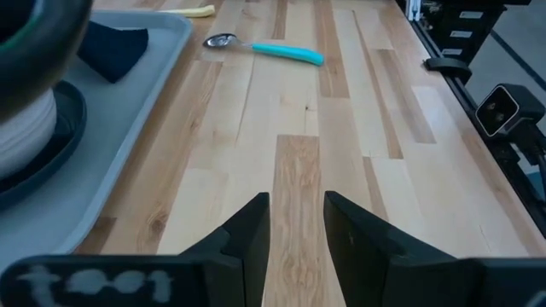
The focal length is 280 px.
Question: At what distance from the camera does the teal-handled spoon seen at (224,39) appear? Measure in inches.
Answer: 17.3 in.

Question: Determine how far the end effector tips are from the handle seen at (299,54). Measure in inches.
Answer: 13.4 in.

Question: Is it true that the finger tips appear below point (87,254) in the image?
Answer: No.

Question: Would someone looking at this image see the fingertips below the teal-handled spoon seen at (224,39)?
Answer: Yes.

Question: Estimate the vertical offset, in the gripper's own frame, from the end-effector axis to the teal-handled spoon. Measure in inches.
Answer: 3.2 in up.

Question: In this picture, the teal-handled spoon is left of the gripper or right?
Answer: Left.

